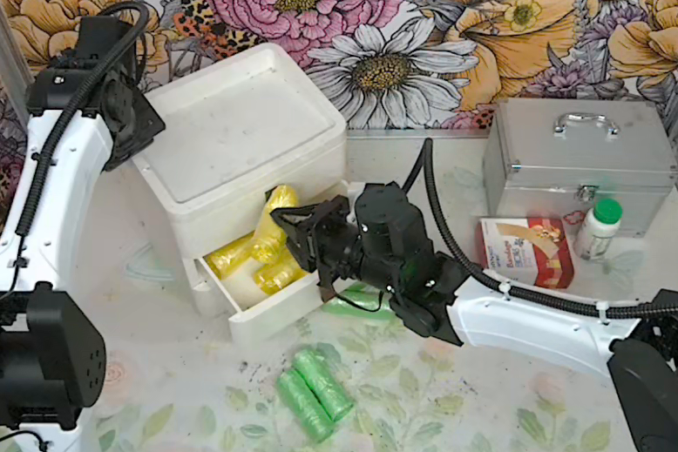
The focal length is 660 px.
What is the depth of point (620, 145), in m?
1.02
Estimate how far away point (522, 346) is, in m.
0.60
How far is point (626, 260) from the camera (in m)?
1.06
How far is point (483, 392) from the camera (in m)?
0.92
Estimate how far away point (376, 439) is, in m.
0.88
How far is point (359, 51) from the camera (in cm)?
113.7
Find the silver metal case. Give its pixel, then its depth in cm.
(539, 167), 100.2 cm
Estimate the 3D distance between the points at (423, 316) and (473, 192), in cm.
52.9
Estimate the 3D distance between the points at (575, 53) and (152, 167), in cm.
74.9
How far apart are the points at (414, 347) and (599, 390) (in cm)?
26.3
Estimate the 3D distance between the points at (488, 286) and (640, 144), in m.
0.54
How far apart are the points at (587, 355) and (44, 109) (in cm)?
51.6
